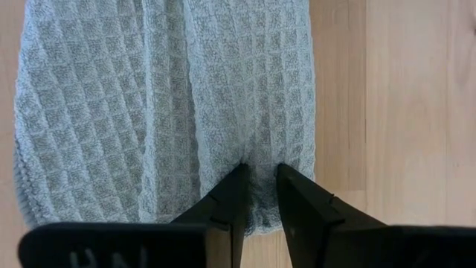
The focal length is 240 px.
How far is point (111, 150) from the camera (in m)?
0.103
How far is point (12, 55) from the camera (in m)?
0.100
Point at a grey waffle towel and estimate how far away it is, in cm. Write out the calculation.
Pixel: (166, 83)
Edges: (15, 117), (313, 117)
Apparent size = 313 - 15 = 298 px
Real size ≈ 12.1 cm
Distance from the camera = focal length · real size / apparent size = 240 · 12.1 / 298 = 9.7 cm
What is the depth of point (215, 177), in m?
0.101
